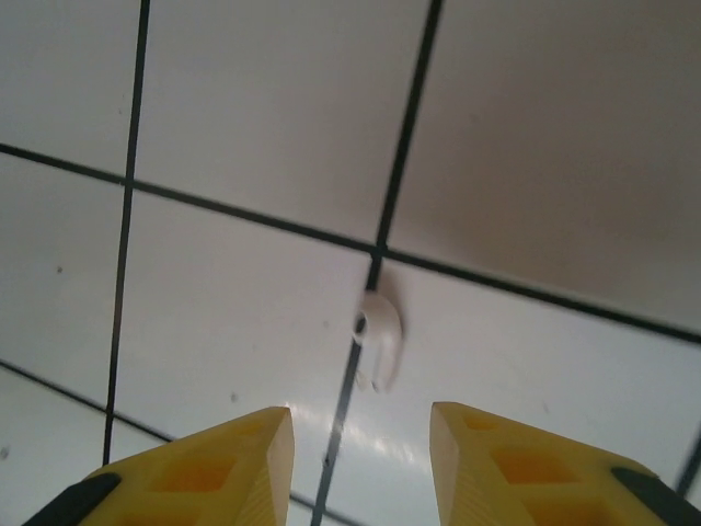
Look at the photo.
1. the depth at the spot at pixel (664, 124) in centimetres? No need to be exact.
Around 11 centimetres
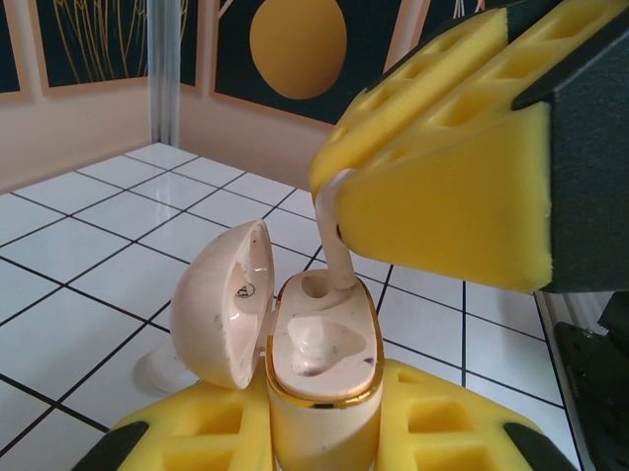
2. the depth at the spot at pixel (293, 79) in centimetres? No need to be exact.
Around 69 centimetres
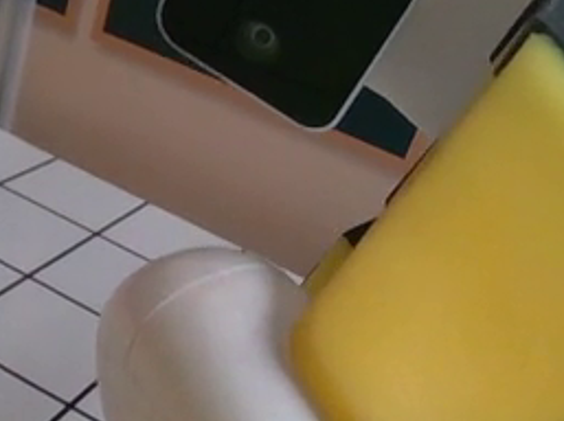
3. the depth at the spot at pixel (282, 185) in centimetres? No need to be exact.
Around 82 centimetres
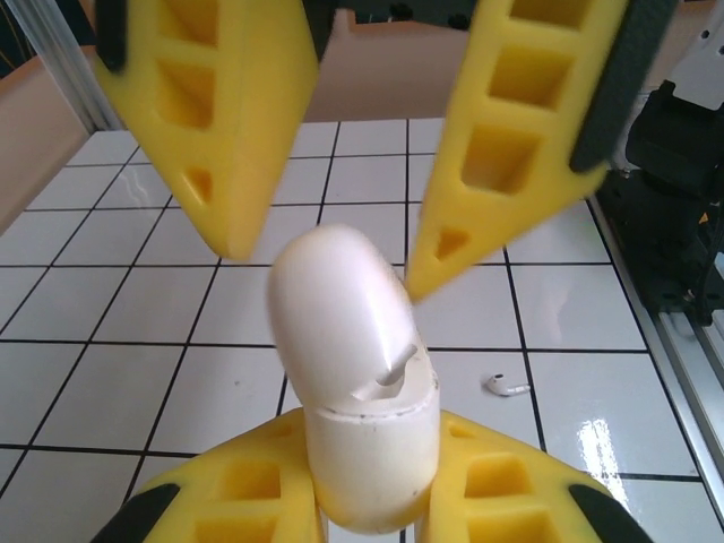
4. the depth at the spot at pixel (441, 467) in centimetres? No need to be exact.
Around 7 centimetres
